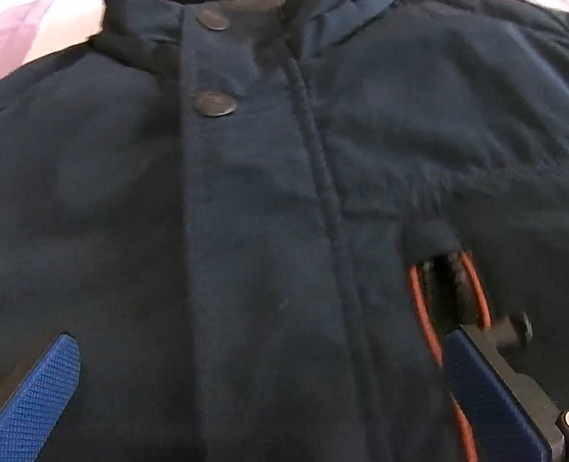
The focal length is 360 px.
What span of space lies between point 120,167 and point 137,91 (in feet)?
0.16

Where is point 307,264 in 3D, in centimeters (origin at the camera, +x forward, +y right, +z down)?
(13.5, 0.9, 1.2)

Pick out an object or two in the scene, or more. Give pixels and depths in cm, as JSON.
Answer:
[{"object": "dark navy jacket", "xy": [264, 214], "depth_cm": 14.2}]

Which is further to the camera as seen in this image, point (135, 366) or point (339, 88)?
point (339, 88)

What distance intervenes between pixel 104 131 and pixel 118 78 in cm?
3.8

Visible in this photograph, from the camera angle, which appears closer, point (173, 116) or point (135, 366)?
point (135, 366)

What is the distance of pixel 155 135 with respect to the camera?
0.16 m

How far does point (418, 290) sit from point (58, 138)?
17.9cm

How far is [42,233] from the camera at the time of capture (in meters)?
0.14

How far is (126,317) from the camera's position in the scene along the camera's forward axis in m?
0.13

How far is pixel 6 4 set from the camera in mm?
274

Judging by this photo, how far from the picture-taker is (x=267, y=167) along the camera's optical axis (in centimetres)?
15.2

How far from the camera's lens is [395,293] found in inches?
5.24

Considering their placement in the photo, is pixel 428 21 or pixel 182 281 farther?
pixel 428 21

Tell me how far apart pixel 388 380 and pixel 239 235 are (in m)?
0.08

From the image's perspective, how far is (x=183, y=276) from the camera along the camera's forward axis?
13.5cm

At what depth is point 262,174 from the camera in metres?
0.15

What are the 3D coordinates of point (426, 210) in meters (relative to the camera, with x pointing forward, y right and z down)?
(0.147, 0.060, -0.008)
